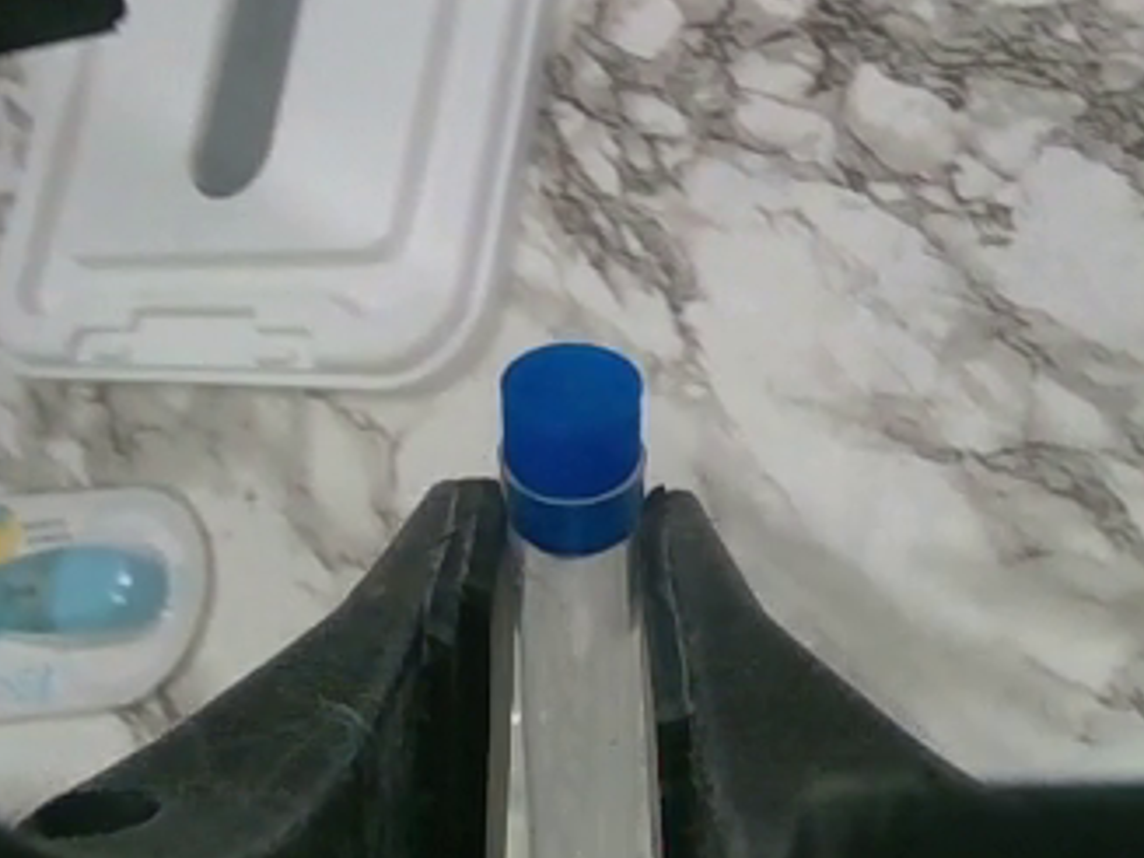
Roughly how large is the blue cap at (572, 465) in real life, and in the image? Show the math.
Actual size ≈ 1.9 cm
Edge pixels: (572, 344), (572, 555)
Size in pixels = 555 - 344 = 211 px
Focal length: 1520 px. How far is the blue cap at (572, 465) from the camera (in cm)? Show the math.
Distance from the camera = focal length · actual size / size in pixels = 1520 · 1.9 / 211 = 13.7 cm
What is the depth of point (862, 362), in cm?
39.5
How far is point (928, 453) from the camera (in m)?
0.38
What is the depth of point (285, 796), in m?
0.07
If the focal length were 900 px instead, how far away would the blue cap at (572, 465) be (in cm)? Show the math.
Distance from the camera = focal length · actual size / size in pixels = 900 · 1.9 / 211 = 8.1 cm
